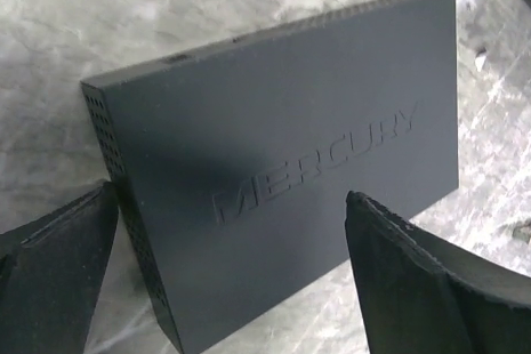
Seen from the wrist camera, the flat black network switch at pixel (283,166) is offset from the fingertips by 0.019 m right.
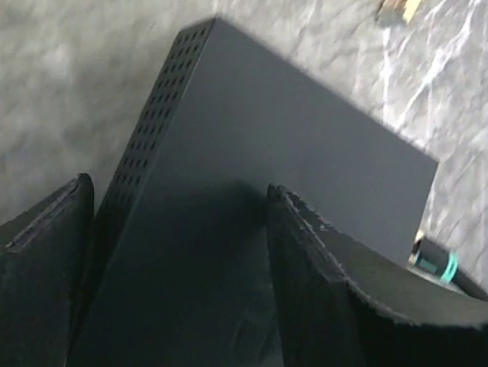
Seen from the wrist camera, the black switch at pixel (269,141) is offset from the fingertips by 0.026 m right.
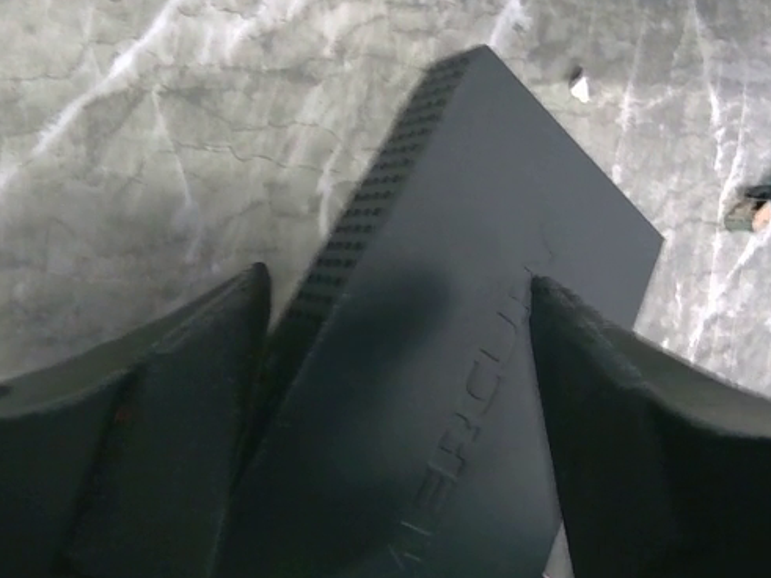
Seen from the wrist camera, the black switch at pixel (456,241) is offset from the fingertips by 0.014 m right.
